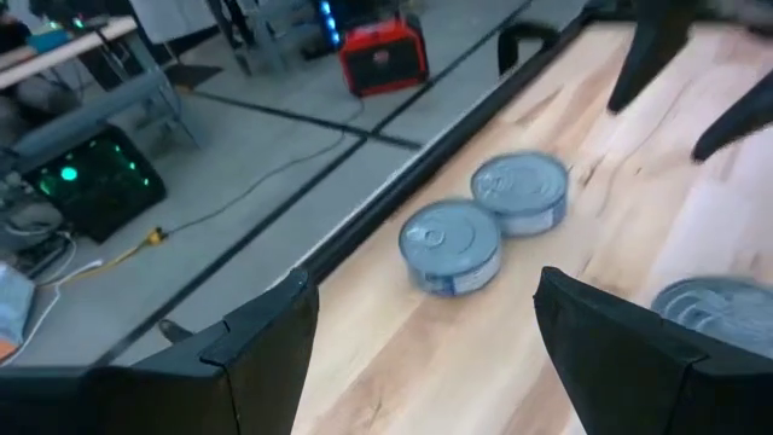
How far ahead of your fingertips is the can @ 449,243, counting only the way the gripper faces in cm?
Answer:
20.9 cm
What's the left-right and up-down distance between where the gripper is pointing and the blue-sided tin @ 720,306 in cm?
Answer:
right: 19.3 cm and down: 7.5 cm
right shift needed to reach the can @ 449,243? Yes or no?
Answer:
yes
